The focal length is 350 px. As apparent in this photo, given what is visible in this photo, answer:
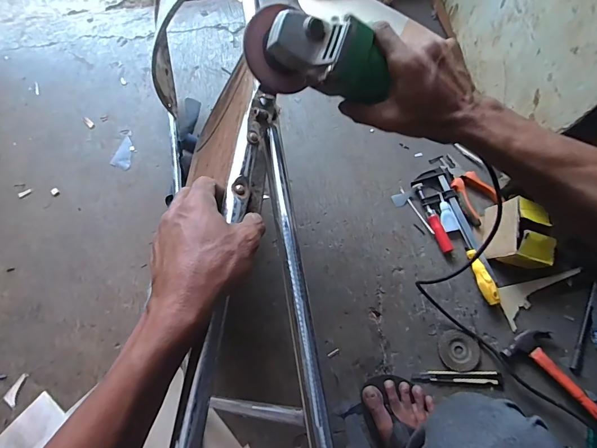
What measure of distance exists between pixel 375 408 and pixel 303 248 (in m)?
0.315

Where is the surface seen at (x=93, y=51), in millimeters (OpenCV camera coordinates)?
(-510, -428, 862)

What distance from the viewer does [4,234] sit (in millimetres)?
721

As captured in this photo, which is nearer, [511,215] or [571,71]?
[571,71]

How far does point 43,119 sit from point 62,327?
48.6 centimetres

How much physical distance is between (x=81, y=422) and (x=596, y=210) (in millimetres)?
433

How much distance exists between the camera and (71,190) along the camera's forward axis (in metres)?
0.756

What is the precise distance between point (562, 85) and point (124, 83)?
0.886m

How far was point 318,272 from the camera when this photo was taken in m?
0.687

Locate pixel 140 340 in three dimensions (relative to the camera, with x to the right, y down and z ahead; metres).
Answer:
(-0.107, 0.079, 0.235)

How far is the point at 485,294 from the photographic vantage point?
65.4 centimetres

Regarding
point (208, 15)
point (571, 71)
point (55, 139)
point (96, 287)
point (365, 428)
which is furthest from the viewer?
point (208, 15)

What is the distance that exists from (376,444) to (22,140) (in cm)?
97.6

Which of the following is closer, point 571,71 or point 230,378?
point 571,71

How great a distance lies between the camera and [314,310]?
0.667 meters

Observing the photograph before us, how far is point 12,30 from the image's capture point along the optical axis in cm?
90.5

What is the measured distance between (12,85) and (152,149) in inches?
15.61

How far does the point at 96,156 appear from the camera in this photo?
78.3 cm

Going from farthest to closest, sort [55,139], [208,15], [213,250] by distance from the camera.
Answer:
[208,15] → [55,139] → [213,250]

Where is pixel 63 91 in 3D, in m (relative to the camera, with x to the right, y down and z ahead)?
(-0.564, -0.319, 0.835)

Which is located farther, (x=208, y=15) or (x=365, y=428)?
(x=208, y=15)

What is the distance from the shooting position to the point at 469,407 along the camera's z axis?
0.273 m

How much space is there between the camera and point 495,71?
0.668m
